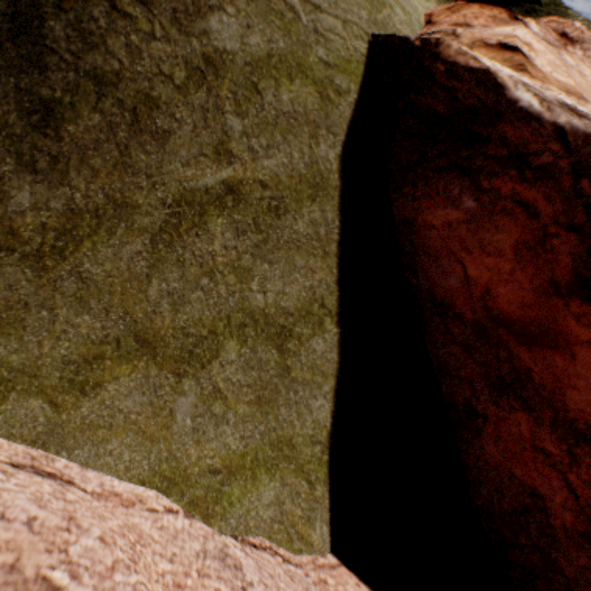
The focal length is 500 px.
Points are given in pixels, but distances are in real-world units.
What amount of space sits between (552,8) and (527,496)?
28839 millimetres

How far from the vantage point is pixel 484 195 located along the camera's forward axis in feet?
50.3

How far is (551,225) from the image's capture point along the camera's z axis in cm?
1475

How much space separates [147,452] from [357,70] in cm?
1326

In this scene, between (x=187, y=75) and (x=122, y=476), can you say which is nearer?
(x=122, y=476)

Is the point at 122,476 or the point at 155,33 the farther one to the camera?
the point at 155,33

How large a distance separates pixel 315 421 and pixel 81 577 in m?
7.01

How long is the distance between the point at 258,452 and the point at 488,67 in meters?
12.8

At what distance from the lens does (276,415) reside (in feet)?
44.9

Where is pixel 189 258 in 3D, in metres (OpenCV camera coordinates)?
(-2.91, -1.03, 13.14)

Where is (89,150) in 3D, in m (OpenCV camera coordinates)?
(-5.52, -3.88, 12.39)

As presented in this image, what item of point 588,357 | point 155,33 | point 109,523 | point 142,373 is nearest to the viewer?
point 109,523

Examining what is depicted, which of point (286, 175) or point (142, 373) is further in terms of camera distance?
point (286, 175)

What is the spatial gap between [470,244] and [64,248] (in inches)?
447

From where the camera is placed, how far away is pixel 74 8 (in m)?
12.8

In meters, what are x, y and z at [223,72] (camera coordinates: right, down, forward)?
(-2.12, -6.49, 13.86)

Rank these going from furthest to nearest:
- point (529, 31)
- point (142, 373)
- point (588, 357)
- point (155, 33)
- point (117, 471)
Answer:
point (529, 31) → point (588, 357) → point (155, 33) → point (142, 373) → point (117, 471)

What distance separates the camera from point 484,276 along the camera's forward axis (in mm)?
15268

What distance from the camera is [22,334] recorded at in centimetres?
1116

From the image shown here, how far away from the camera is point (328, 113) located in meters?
15.6

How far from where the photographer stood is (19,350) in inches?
436

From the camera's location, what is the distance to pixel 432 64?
15706 millimetres

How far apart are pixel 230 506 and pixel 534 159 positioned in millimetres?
12310
